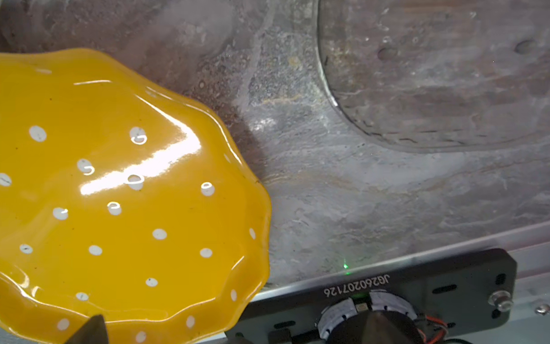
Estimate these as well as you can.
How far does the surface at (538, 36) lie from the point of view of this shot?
15.3 cm.

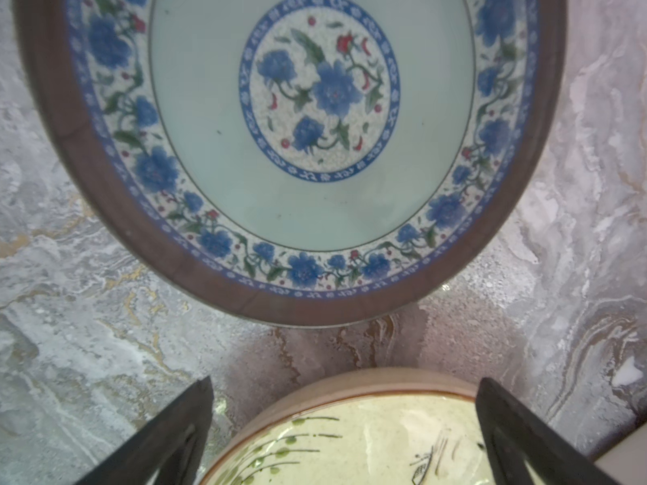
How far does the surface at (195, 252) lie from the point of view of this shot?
10.3 cm.

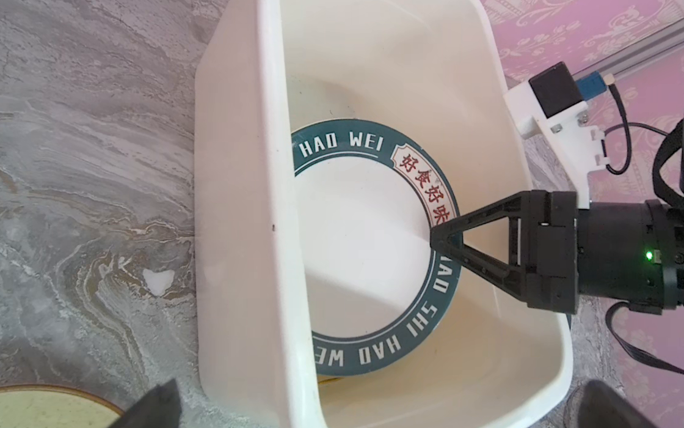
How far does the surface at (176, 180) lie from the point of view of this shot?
34.5 cm.

